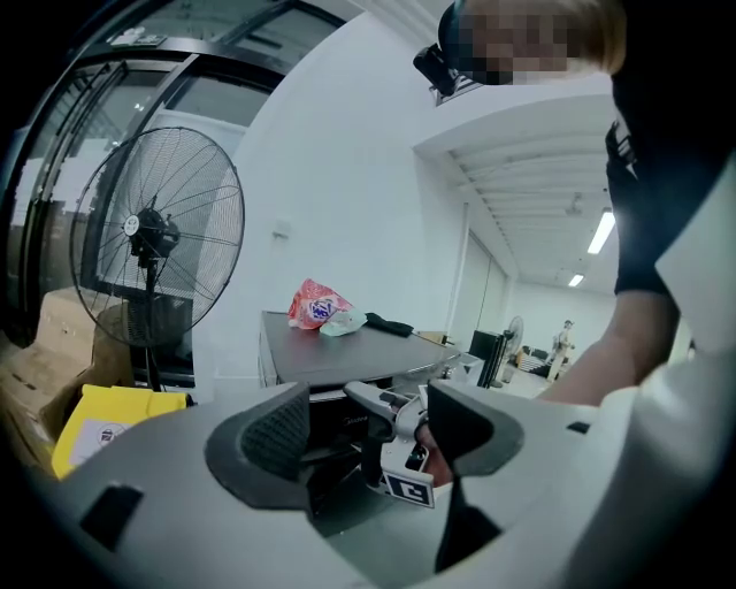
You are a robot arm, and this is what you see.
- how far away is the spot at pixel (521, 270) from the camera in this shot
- 4.51 meters.
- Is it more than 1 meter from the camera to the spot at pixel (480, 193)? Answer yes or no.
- Yes.
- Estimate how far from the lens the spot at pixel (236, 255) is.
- 0.50 meters.
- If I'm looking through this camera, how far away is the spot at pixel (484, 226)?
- 2.67 meters.
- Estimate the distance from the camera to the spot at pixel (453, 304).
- 2.13 meters.
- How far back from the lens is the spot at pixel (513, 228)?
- 2.68 meters.
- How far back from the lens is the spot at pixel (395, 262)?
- 1.44 meters.
